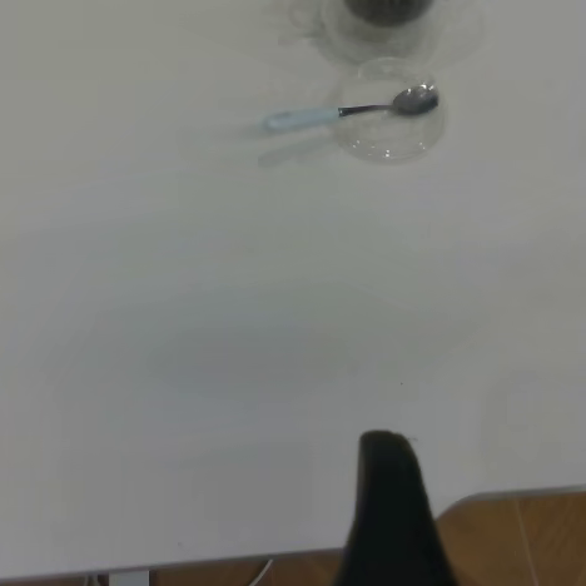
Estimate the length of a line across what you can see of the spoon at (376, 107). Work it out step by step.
Actual span ≈ 12.9 cm
Edges: (269, 130), (439, 95)
Span in the image = √((439 − 269)² + (130 − 95)²) = 174 px
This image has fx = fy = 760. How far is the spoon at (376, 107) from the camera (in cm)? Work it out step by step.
Distance = focal length × actual span ÷ span in the image = 760 × 12.9 ÷ 174 = 56.3 cm
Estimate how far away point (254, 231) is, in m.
0.535
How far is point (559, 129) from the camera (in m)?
0.567
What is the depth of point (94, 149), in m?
0.566
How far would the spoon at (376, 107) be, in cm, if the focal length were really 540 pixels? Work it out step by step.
Distance = focal length × actual span ÷ span in the image = 540 × 12.9 ÷ 174 = 40.0 cm
